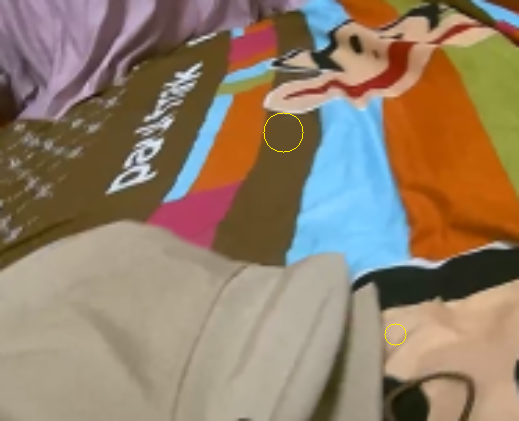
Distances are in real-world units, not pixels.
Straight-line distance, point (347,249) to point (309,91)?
33.6 cm.
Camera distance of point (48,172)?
70.1 cm.
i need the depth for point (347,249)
30.3 cm.
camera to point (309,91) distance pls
59.0 cm.
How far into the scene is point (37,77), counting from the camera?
128.5 cm.
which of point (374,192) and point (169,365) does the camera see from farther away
Point (374,192).
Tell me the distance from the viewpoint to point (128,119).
75.9 cm.
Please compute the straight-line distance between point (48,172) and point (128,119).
15.0 cm.
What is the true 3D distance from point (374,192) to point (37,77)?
125.3 cm.
